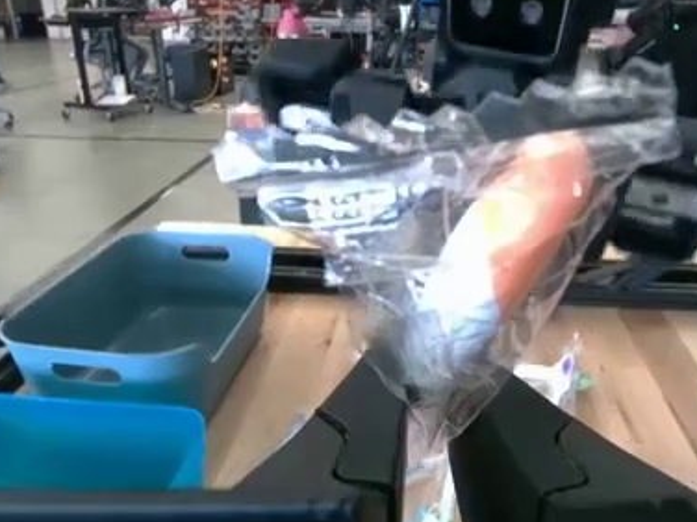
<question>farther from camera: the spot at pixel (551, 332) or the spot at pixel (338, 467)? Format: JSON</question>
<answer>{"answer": "spot at pixel (551, 332)"}</answer>
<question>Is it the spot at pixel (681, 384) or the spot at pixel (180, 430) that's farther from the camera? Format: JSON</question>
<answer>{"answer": "spot at pixel (681, 384)"}</answer>
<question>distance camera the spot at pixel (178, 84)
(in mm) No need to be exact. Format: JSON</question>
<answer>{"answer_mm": 4814}</answer>
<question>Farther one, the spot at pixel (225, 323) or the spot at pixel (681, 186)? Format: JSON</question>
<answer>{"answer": "spot at pixel (225, 323)"}</answer>
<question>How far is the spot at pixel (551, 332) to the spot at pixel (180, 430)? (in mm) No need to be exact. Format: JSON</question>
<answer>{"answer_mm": 349}</answer>
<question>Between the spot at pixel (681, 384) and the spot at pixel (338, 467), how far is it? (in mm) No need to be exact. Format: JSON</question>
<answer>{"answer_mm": 494}</answer>
